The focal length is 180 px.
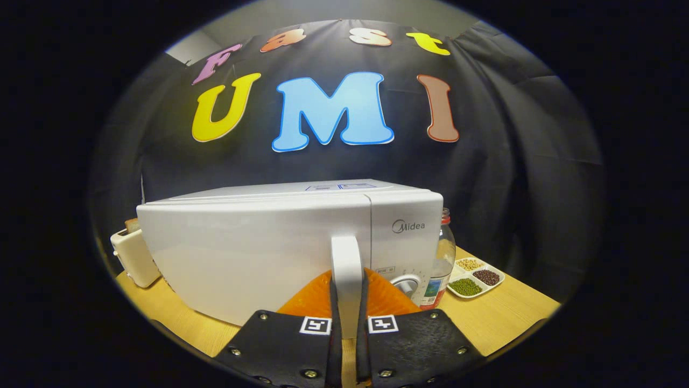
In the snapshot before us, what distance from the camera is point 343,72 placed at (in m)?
0.427

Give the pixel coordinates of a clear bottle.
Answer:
(442,258)

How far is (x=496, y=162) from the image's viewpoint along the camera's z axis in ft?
1.548

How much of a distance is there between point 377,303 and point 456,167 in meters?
0.569

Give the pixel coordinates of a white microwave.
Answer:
(258, 242)

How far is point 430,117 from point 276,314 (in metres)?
0.614

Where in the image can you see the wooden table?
(500, 318)

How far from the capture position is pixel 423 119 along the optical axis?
456 mm

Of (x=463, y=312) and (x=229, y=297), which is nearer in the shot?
(x=229, y=297)

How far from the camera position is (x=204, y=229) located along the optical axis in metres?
0.118

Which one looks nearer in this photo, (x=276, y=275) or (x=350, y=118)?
(x=276, y=275)

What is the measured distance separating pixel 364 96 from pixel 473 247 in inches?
28.15

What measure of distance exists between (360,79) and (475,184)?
560 millimetres

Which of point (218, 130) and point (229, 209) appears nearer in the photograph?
point (229, 209)

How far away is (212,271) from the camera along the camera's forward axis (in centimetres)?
12.6

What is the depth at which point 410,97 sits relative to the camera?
43.9 cm

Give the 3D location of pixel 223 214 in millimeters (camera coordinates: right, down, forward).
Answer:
(-104, 13, 119)

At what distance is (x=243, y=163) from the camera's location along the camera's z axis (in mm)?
454

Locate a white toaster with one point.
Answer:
(132, 256)

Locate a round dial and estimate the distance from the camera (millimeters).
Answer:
[406,283], 142 millimeters

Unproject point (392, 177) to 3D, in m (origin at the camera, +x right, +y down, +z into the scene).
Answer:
(0.122, -0.076, 0.481)

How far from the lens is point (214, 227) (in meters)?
0.120
